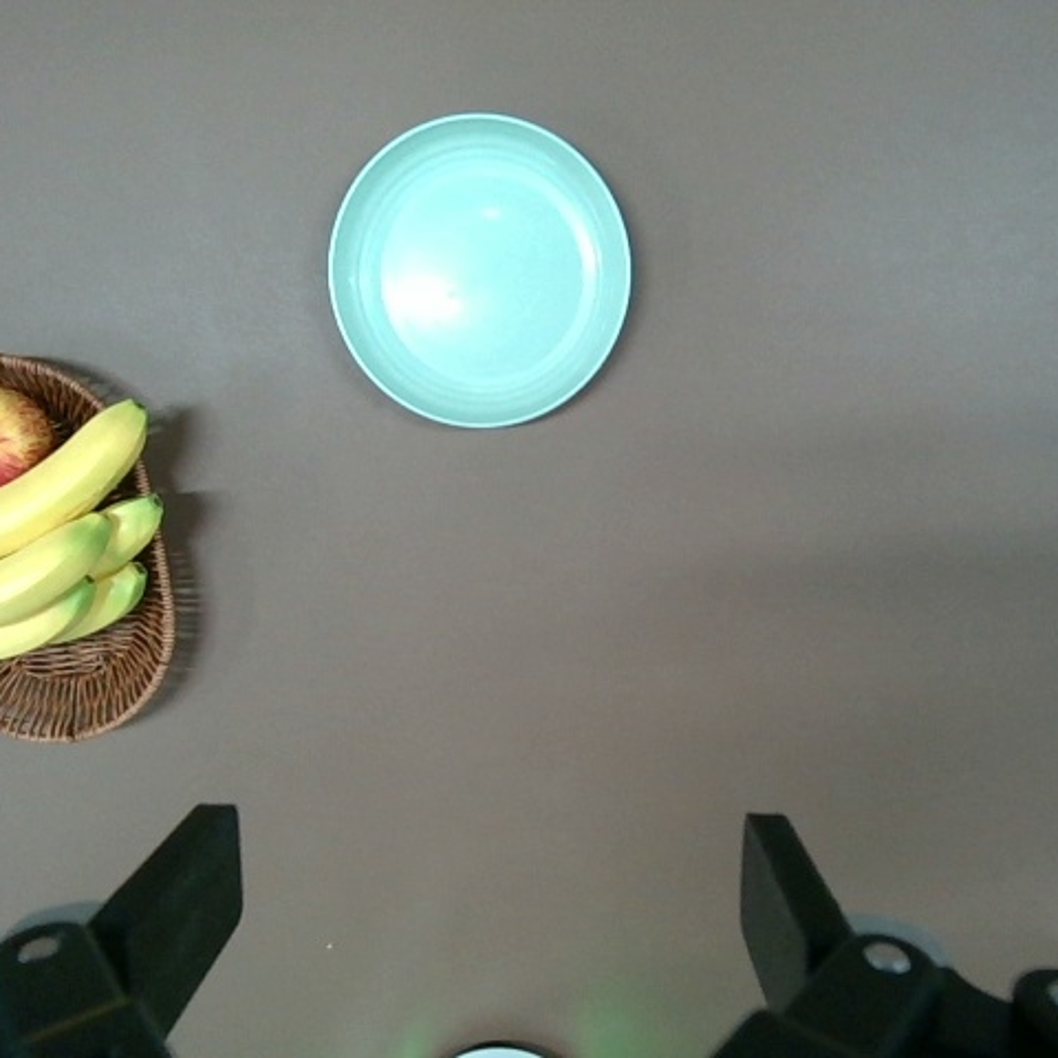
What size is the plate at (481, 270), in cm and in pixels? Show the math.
True size ≈ 20.1 cm
Edges: (480, 113), (480, 428)
Size in the image = 428 − 113 = 315 px
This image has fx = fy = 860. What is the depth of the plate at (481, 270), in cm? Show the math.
Depth = focal length × true size / size in the image = 860 × 20.1 / 315 = 54.9 cm
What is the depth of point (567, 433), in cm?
60.5
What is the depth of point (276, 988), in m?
0.70
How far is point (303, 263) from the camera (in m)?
0.58
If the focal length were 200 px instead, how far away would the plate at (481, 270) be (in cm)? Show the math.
Depth = focal length × true size / size in the image = 200 × 20.1 / 315 = 12.8 cm
